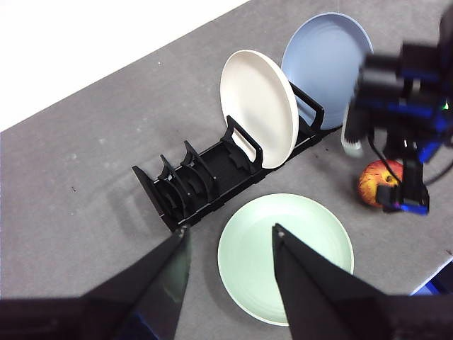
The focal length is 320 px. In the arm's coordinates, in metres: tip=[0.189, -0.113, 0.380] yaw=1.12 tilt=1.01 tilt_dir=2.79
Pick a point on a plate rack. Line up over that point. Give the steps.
Plate rack: at (211, 177)
Where the gripper would land: below the picture
Error right in the picture ≈ -0.080 m
Error up in the picture ≈ 0.249 m
Picture right, in the arm's axes = (cos(yaw), sin(yaw)) = (cos(1.12), sin(1.12)) = (0.436, 0.900)
Picture up, in the arm's axes = (-sin(yaw), cos(yaw)) = (-0.900, 0.436)
Move = error right × picture right + error up × picture up = -0.080 × (0.436, 0.900) + 0.249 × (-0.900, 0.436) = (-0.259, 0.037) m
Target = tip + move = (0.189, -0.113) + (-0.259, 0.037) = (-0.070, -0.076) m
Distance to move = √((-0.259)² + 0.037²) = 0.262 m
Lined up already (within 0.02 m)? 0.262 ≥ 0.02, so no
